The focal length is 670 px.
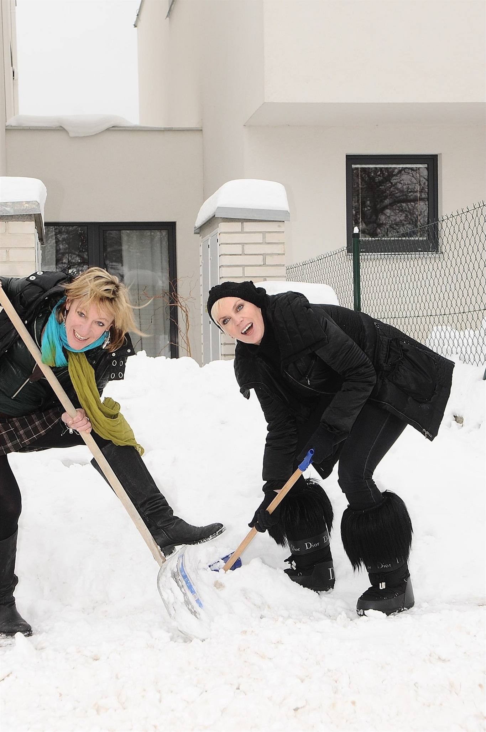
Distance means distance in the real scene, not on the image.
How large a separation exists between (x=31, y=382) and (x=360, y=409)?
1313 mm

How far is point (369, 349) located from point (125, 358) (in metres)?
1.02

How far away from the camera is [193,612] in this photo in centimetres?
264

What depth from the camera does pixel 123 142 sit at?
9.49m

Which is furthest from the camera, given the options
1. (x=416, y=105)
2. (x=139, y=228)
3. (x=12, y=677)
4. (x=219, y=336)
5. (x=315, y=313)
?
(x=139, y=228)

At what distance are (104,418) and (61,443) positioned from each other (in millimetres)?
291

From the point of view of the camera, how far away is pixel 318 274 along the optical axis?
772cm

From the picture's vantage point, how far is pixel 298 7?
698 centimetres

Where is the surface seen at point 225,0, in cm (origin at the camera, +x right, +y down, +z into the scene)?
(-23, -473, 870)

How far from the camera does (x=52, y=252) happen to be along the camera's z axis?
968cm

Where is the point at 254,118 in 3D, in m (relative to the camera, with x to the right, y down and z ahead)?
(0.13, -2.81, 7.62)

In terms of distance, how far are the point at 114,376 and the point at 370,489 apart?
1.17 meters

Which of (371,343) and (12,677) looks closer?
(12,677)

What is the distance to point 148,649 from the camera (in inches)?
95.7

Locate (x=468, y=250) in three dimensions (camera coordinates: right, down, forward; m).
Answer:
(2.58, -1.32, 7.70)

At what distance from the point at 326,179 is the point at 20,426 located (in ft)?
20.6

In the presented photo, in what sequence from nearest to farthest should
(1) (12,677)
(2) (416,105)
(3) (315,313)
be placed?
(1) (12,677), (3) (315,313), (2) (416,105)

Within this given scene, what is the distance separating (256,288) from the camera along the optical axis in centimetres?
282

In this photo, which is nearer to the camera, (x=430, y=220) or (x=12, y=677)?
(x=12, y=677)

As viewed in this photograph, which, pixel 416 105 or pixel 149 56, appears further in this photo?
pixel 149 56

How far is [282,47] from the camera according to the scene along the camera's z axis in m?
6.96

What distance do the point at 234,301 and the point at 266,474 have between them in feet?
2.75

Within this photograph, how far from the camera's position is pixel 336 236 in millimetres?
8188
